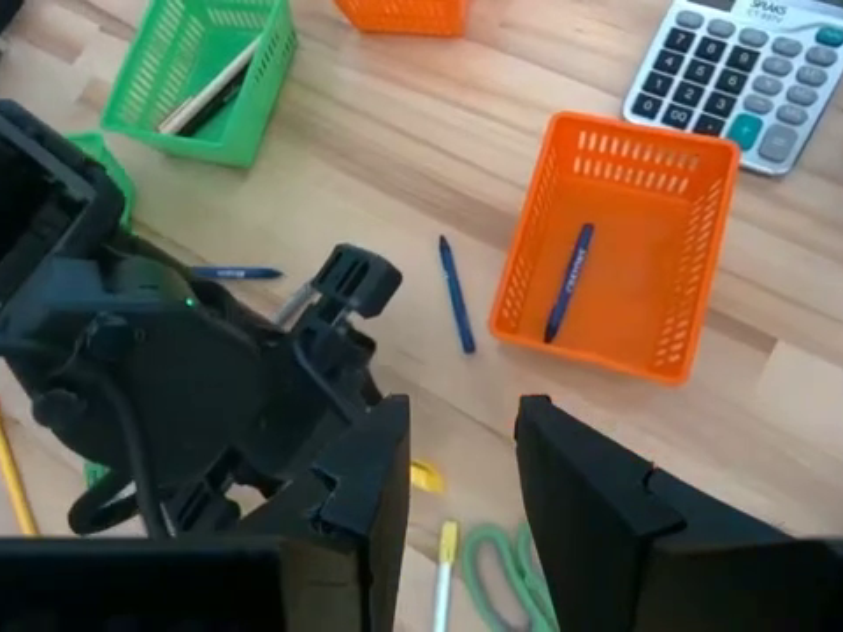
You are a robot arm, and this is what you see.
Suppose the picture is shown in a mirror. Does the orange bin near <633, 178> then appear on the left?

yes

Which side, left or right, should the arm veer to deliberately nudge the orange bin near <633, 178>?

right

